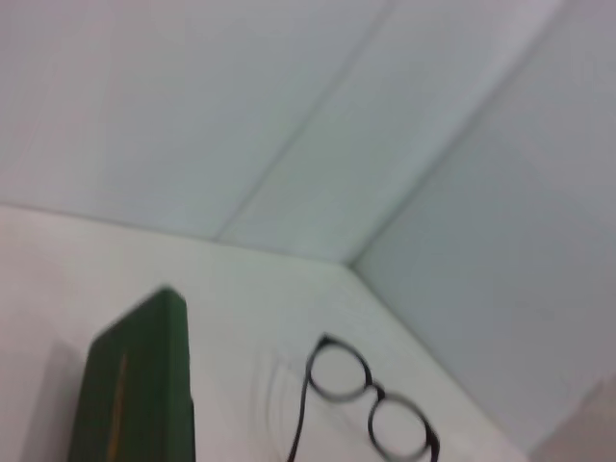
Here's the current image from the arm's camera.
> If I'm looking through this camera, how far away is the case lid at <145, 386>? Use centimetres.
29.1 centimetres
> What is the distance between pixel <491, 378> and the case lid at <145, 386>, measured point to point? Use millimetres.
703 millimetres
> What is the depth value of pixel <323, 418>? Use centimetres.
54.1 centimetres
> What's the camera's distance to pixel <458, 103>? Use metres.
0.824 metres
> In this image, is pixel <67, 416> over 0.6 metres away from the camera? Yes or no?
No
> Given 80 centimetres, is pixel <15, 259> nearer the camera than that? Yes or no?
Yes
